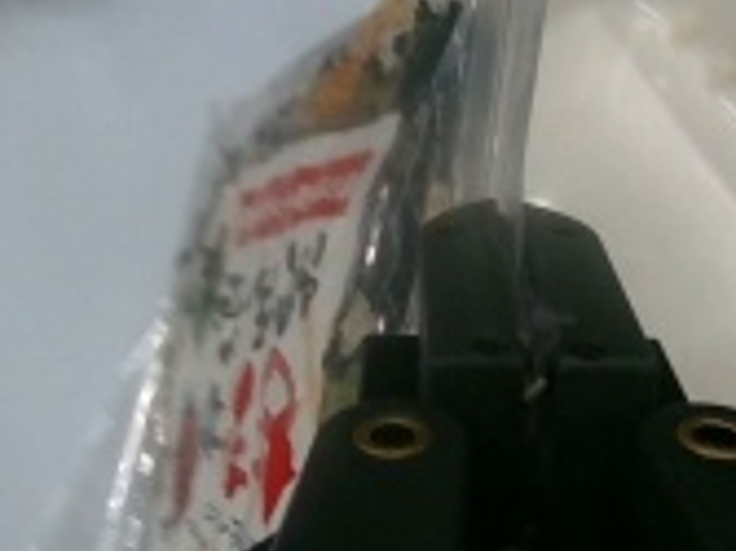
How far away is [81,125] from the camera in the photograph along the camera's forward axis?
0.39 meters

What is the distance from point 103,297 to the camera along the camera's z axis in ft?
1.15

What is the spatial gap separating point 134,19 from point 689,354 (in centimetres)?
26.4

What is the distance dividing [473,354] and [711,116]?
318 mm

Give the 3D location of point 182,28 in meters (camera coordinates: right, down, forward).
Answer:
(-0.078, -0.105, 0.405)

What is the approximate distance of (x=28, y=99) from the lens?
392 millimetres

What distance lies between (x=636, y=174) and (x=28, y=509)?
0.24 meters

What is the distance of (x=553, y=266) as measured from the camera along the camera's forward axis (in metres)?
0.10

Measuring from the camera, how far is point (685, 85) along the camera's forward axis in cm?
37.3

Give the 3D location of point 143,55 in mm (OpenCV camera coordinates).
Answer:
(-93, -92, 399)

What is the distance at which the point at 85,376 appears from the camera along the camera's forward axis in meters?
0.34

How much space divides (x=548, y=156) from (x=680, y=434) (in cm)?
30.1

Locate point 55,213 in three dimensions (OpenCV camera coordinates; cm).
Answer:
(-11.8, -2.4, 36.7)

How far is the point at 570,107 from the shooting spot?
1.225ft

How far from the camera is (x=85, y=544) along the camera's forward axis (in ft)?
1.02

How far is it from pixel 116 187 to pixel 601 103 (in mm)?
192

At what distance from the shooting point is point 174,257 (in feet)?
1.17

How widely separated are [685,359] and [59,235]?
231mm
